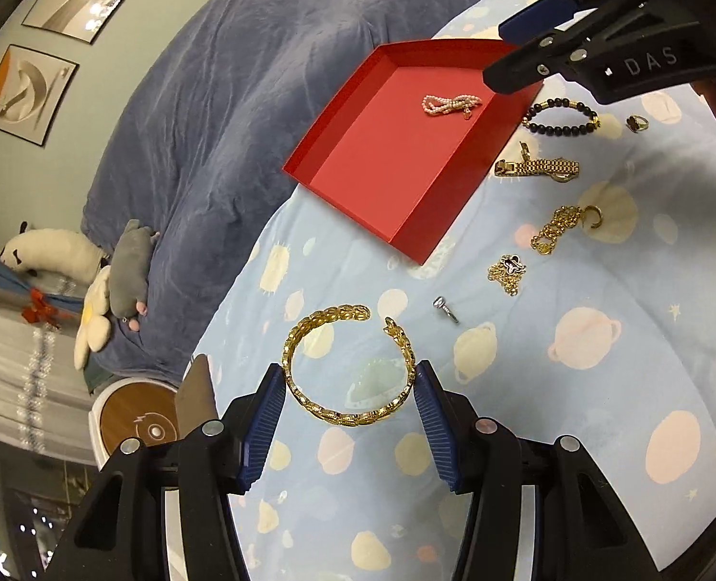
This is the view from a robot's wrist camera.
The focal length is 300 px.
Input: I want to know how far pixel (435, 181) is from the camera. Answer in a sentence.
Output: I'd estimate 19.9 cm.
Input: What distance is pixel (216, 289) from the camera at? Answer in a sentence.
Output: That's 89.8 cm.
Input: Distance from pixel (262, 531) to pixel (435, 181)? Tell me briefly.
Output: approx 41.9 cm
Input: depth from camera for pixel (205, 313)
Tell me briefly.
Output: 92.7 cm from the camera.
